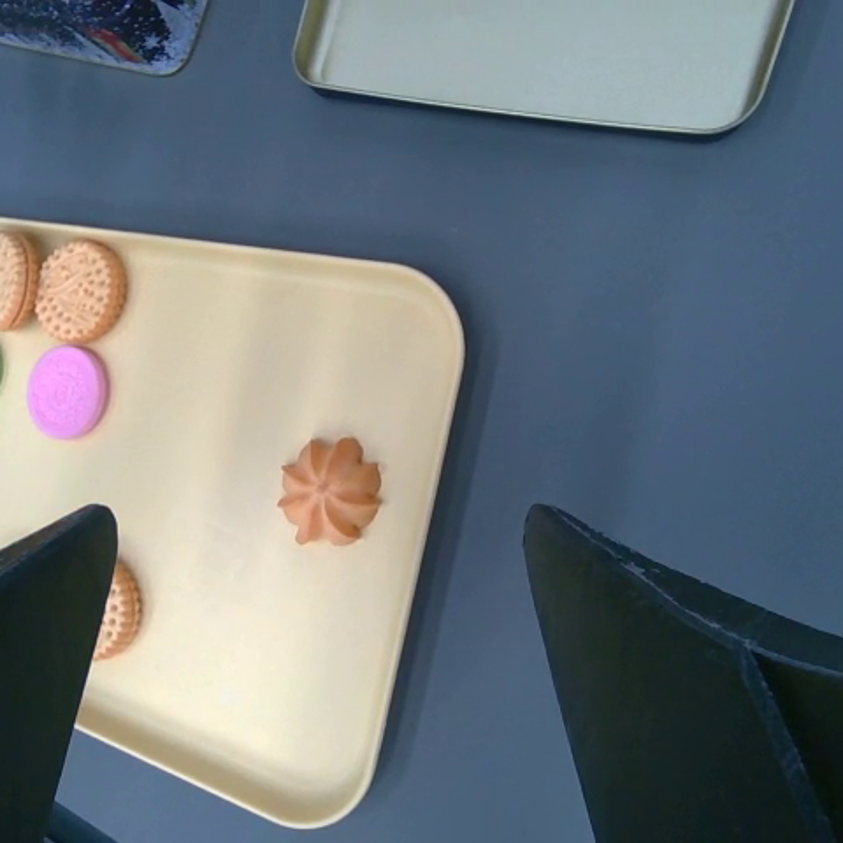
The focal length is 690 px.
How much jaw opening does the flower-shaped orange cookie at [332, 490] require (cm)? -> 3.8 centimetres
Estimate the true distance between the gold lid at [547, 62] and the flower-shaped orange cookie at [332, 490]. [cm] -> 18.2 centimetres
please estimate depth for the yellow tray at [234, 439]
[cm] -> 29.4 centimetres
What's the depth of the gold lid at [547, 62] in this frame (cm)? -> 25.8 centimetres
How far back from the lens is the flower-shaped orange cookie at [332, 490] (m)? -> 0.267 metres
